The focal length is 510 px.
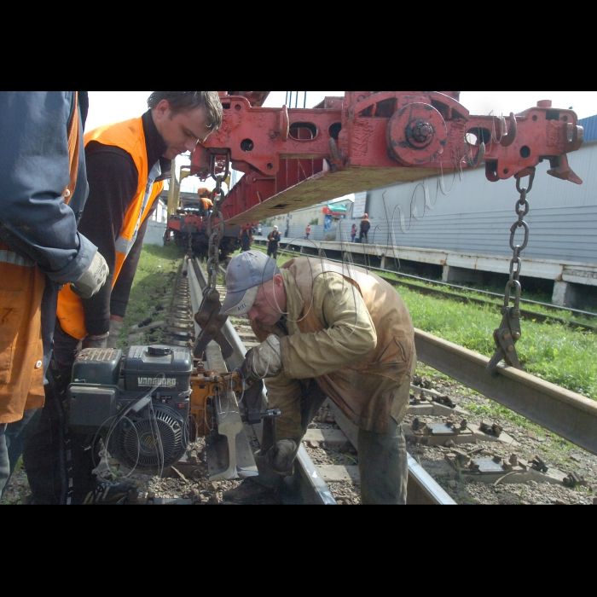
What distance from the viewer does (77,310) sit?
2258mm

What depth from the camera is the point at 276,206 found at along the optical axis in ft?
13.4

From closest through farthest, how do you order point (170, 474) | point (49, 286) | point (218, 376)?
point (49, 286)
point (218, 376)
point (170, 474)

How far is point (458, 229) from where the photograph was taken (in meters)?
14.6

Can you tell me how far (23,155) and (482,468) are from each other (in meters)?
3.17

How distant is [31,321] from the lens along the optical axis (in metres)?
1.63

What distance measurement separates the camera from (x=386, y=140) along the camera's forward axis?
265cm

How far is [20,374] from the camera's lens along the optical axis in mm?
1604

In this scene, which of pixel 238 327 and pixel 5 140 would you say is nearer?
pixel 5 140

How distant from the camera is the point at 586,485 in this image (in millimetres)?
3293

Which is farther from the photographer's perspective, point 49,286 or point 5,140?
point 49,286

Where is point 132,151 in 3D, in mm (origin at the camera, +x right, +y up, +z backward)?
(-707, 627, -2156)

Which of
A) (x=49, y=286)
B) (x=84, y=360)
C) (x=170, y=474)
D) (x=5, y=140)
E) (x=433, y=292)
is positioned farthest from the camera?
(x=433, y=292)

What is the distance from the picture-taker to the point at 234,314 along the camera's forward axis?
2.44 metres

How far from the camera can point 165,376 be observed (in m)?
2.19

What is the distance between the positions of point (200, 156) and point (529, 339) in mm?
5618

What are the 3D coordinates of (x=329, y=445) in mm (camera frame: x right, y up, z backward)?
(225, -1063, -3654)

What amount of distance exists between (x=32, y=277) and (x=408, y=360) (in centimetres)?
183

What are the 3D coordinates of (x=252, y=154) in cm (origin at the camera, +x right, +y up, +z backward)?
(-26, 80, -283)

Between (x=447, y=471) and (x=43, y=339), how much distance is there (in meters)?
2.66

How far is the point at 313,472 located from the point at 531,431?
7.69ft

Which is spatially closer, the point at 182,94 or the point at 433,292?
the point at 182,94

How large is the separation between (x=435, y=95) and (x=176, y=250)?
25.1 meters
